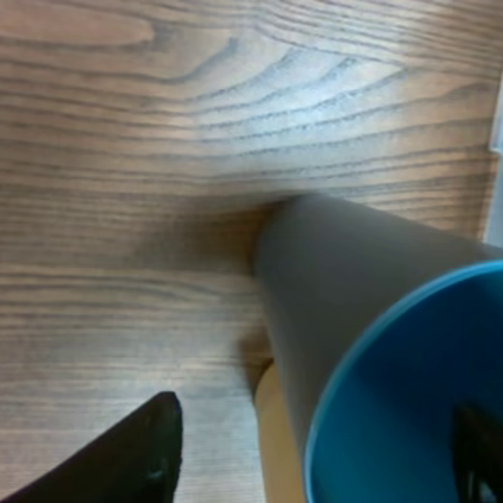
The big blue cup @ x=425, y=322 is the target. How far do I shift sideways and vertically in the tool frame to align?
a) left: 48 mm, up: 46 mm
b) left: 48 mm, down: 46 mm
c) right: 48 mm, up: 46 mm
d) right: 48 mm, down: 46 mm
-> d
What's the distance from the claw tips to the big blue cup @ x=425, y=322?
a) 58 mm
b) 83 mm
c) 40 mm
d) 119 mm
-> d
